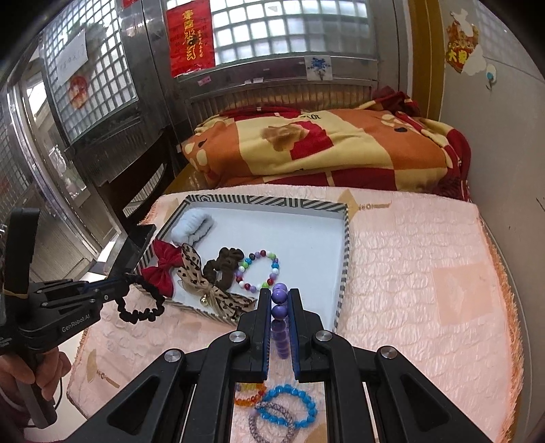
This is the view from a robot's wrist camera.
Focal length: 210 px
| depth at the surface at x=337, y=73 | 0.452 m |
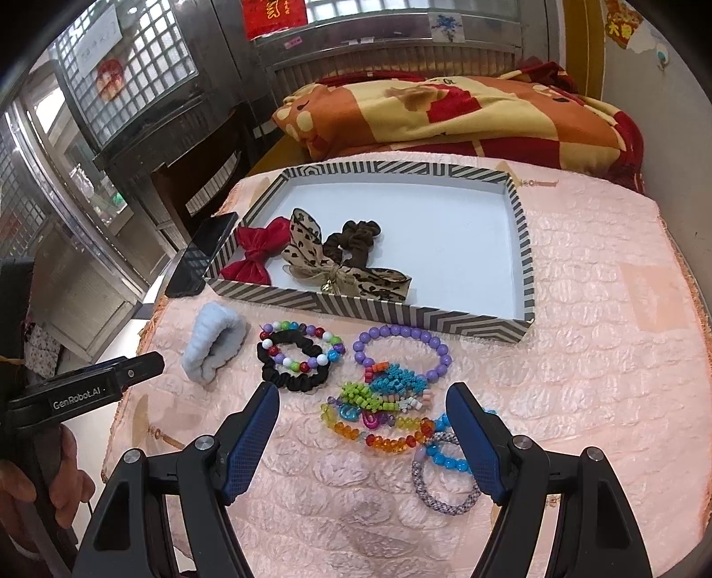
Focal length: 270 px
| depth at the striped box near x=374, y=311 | 0.221 m |
